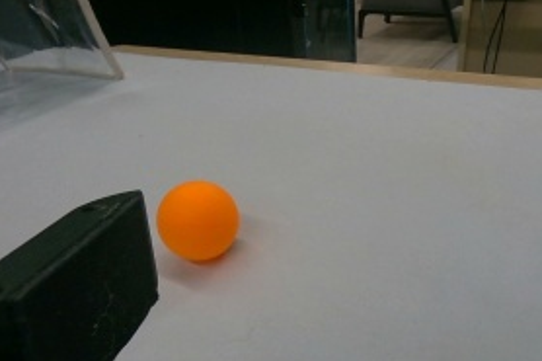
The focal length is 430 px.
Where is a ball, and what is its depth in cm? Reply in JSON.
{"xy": [197, 219], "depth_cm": 20.0}
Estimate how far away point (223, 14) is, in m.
1.459
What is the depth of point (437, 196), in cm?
25.4
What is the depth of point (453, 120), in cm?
34.5
